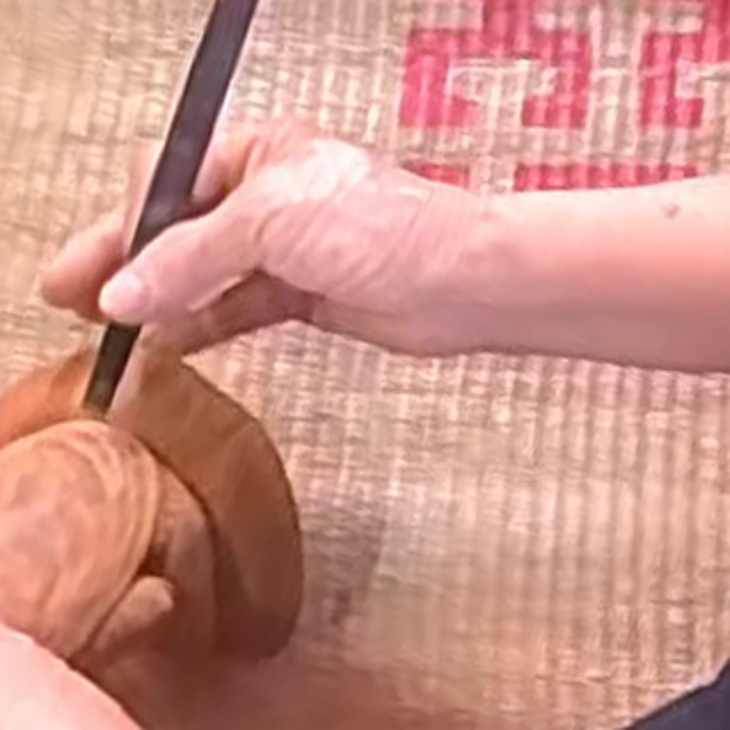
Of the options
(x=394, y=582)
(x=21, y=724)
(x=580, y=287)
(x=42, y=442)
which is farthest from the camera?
(x=394, y=582)

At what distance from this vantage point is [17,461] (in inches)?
20.76

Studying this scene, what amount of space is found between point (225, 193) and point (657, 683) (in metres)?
0.23

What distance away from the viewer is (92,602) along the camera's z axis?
491 millimetres

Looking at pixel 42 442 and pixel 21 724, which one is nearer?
pixel 21 724

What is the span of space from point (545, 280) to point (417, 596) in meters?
0.16

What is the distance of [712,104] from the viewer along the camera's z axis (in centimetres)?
64.8

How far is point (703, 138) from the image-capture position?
64.6cm

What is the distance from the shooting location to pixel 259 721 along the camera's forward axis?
1.942 feet

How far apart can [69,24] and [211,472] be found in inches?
8.80

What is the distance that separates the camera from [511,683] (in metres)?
0.59

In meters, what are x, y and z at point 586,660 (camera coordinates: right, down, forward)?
(0.078, 0.102, 0.594)

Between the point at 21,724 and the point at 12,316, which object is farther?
the point at 12,316

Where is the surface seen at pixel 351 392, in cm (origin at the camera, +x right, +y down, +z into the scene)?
(-0.5, 1.0, 62.9)

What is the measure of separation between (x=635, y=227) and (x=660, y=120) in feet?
0.63

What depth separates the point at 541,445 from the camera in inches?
24.18

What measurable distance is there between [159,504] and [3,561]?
0.05m

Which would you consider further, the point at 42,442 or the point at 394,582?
the point at 394,582

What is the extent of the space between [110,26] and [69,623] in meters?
0.27

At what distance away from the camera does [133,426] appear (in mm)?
541

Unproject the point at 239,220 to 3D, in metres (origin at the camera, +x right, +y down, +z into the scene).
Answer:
(-0.037, -0.043, 0.505)

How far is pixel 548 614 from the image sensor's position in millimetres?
598

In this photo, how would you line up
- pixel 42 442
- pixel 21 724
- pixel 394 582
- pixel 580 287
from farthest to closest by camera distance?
pixel 394 582 → pixel 42 442 → pixel 580 287 → pixel 21 724
